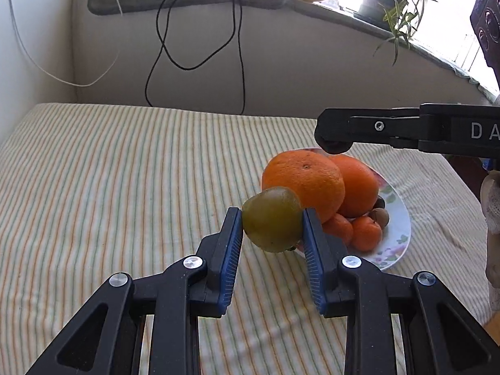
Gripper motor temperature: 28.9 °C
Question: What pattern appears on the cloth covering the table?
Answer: Thin stripes

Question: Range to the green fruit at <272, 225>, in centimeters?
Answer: 11.8

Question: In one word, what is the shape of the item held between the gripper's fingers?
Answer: Round

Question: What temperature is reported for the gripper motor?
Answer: 28.9 °C

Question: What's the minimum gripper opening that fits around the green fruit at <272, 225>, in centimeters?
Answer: 3.1

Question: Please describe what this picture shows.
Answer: A black gripper holds a round green object above a table with a striped covering, next to a plate of orange fruit, while part of another black robotic device is visible on the right.

